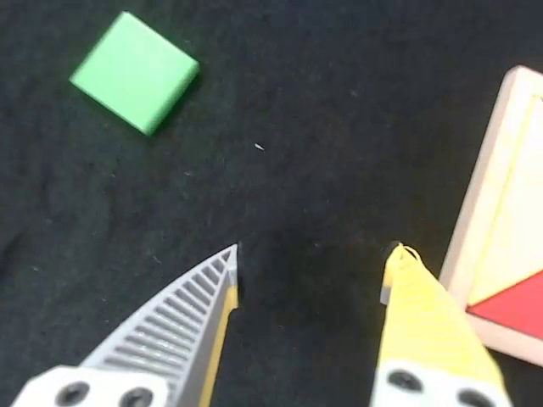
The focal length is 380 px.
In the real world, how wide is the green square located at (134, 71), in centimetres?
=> 3.8 centimetres.
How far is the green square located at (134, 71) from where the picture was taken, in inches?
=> 6.1 inches.
